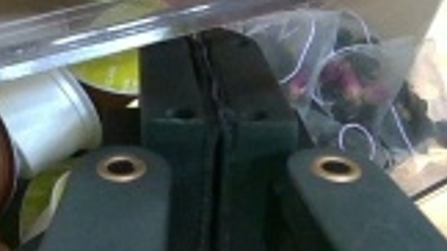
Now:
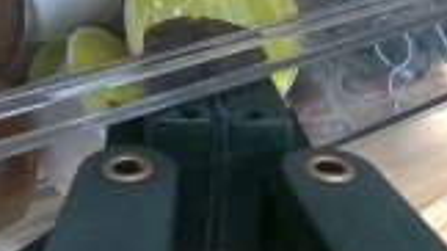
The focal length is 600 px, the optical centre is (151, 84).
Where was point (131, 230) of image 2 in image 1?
on the gripper
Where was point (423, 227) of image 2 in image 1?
on the gripper
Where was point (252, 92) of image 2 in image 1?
on the gripper
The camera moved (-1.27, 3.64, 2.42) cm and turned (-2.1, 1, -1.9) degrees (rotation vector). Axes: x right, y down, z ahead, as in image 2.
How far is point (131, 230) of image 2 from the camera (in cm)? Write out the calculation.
In image 1: it moves with the camera, so can't triangulate
Estimated depth ≈ 6.7 cm
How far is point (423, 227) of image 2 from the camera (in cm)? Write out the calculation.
In image 1: it moves with the camera, so can't triangulate
Estimated depth ≈ 6.6 cm
